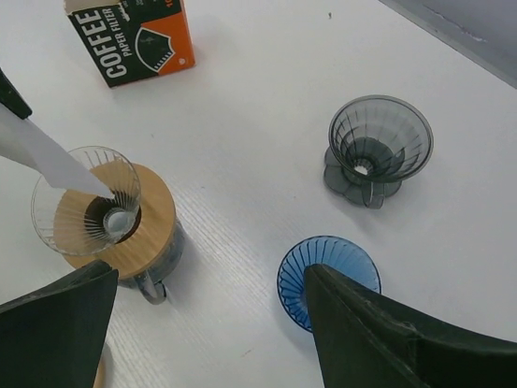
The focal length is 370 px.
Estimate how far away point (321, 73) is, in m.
0.513
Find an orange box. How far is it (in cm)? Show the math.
Position in the image: (136, 39)
Edges: (84, 44), (186, 23)
Size in pixels = √((186 − 84)² + (44 − 23)²) = 104 px
True size ≈ 13.3 cm
Depth = focal length × true size ÷ size in pixels = 370 × 13.3 ÷ 104 = 47.3 cm
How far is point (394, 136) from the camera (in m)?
0.414
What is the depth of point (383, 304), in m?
0.095
